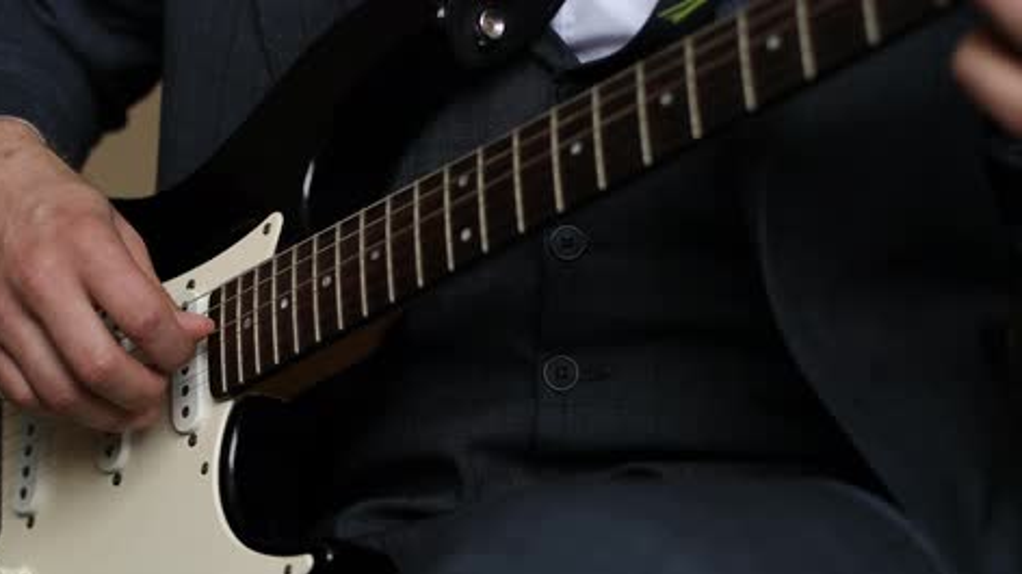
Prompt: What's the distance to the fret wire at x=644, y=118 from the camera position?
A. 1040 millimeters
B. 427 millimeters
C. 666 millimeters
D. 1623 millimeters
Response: A. 1040 millimeters

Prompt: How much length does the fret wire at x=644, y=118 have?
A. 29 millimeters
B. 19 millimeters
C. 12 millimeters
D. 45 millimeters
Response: D. 45 millimeters

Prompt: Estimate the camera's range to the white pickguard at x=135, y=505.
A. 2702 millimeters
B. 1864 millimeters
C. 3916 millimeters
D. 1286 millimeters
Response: D. 1286 millimeters

